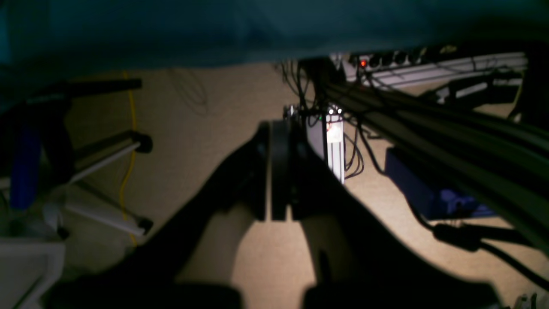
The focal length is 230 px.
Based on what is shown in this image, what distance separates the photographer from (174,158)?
990mm

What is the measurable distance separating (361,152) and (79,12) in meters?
0.94

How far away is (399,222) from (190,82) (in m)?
1.09

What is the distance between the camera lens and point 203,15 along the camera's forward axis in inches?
4.59

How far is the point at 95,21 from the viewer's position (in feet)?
0.39

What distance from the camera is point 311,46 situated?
128mm

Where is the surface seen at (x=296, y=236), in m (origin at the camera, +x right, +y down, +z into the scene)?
(0.080, 0.377, 1.106)

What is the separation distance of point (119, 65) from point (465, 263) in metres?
1.59

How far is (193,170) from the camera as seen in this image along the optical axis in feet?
3.30

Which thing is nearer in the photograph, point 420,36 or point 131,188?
point 420,36

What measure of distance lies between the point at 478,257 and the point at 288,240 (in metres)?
0.97

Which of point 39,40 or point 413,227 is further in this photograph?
point 413,227

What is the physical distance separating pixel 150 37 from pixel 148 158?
3.288 feet

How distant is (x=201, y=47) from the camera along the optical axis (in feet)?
0.42

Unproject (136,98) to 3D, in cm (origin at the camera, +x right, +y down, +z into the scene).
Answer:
(-56.0, -22.8, 90.8)

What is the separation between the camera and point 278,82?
87.5 centimetres

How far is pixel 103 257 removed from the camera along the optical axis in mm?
1159

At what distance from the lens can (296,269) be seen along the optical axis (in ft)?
3.84

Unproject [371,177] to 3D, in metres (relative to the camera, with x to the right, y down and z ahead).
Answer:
(0.394, 0.087, 0.998)

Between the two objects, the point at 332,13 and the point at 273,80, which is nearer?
the point at 332,13

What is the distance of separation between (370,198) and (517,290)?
108.5cm
